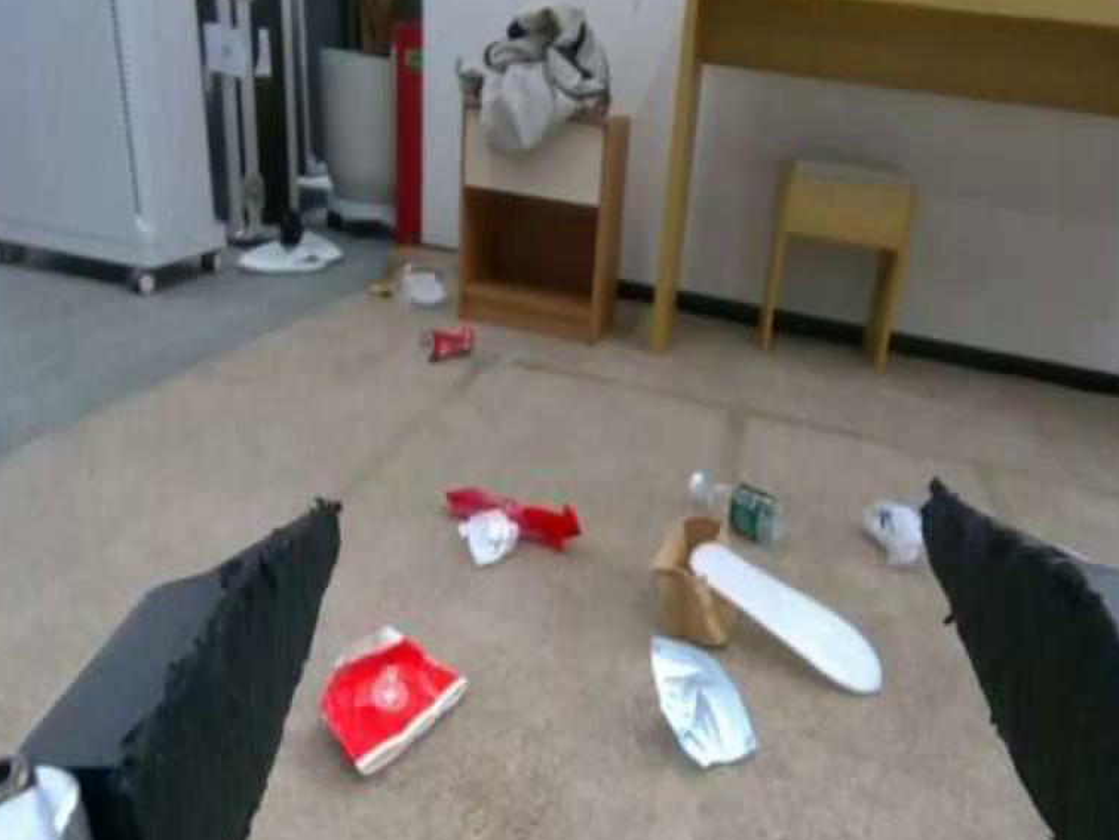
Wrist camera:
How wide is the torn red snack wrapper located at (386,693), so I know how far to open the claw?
13.5cm
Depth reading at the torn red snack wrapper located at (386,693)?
77.9cm
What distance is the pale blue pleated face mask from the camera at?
81.8cm
